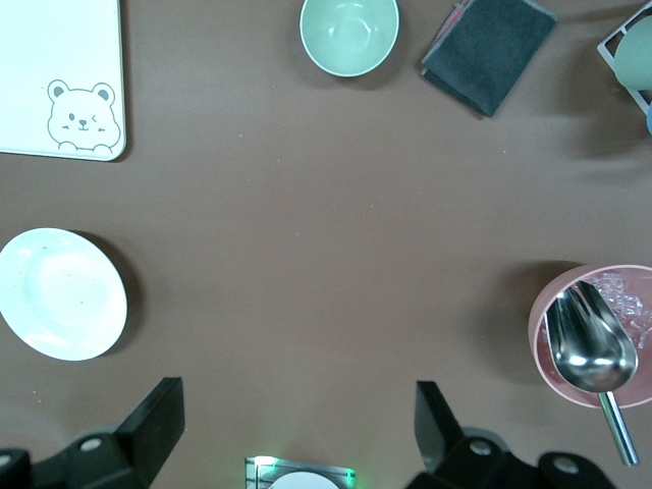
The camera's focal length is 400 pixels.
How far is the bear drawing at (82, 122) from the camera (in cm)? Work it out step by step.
True size ≈ 8.7 cm
Opposite edges: (81, 149), (85, 90)
Size in pixels = √((85 - 81)² + (149 - 90)²) = 59 px
Distance from the camera = focal length × true size / size in pixels = 400 × 8.7 / 59 = 59.0 cm
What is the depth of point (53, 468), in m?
0.102
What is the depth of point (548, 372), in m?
0.529
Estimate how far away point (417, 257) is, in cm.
58.9
